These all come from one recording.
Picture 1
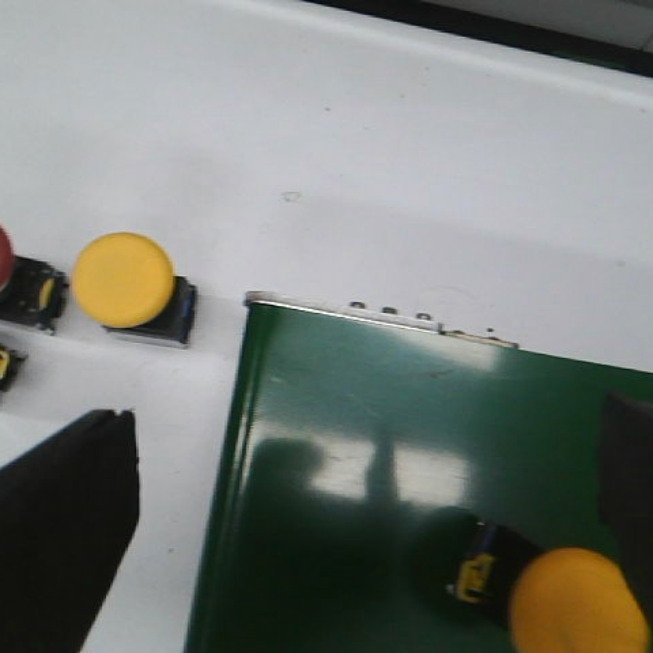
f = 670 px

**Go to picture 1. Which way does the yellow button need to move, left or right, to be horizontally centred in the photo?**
right

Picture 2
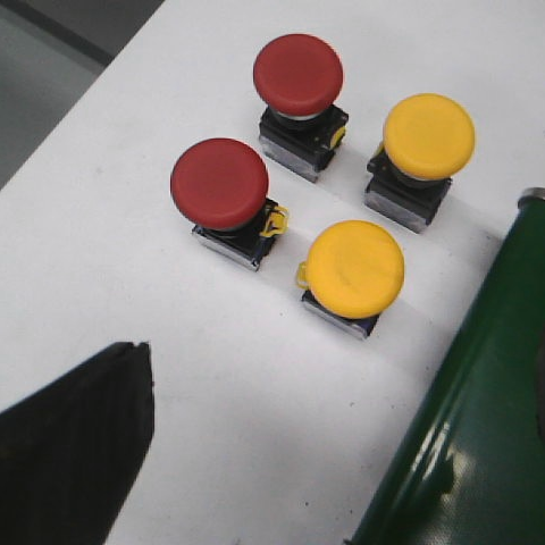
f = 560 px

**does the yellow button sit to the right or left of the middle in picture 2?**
right

